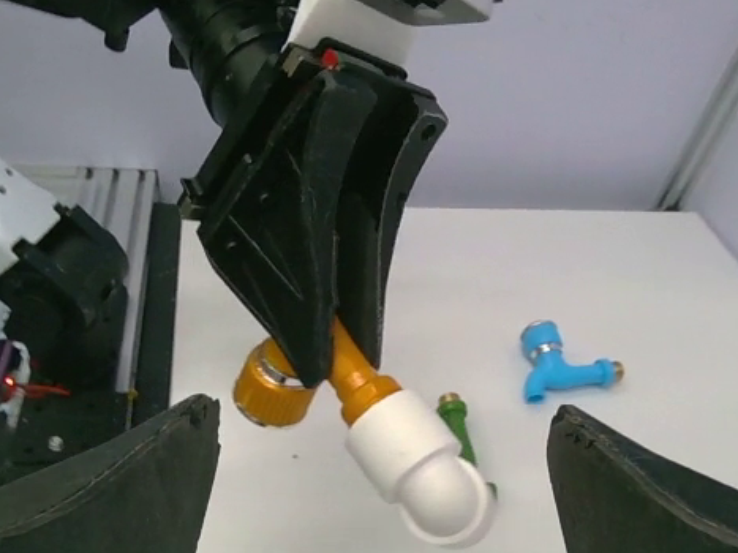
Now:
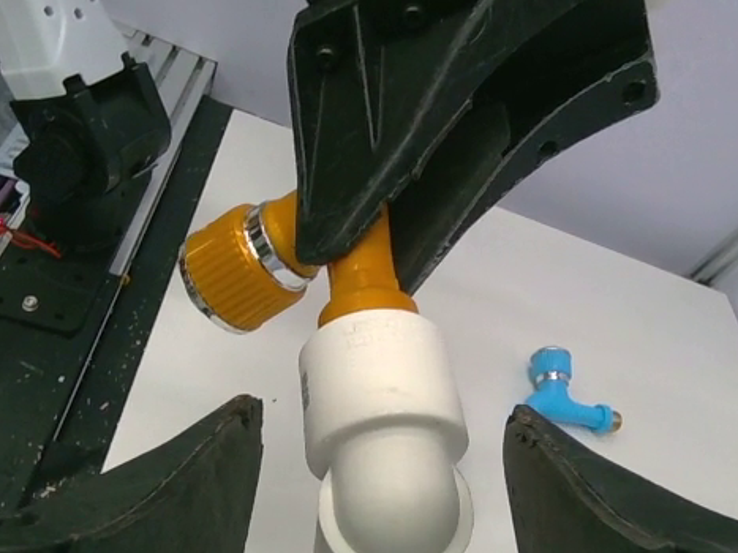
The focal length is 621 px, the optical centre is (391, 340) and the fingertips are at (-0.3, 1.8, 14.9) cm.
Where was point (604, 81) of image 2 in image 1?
[406, 143]
